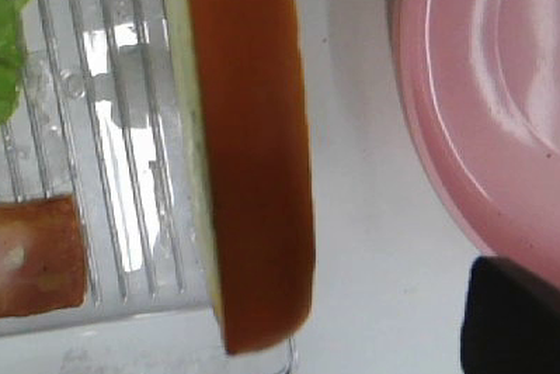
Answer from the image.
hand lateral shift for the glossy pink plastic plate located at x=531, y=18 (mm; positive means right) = 113
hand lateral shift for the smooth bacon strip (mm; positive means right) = -72
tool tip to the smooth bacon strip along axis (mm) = 126
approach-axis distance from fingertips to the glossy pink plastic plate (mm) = 140
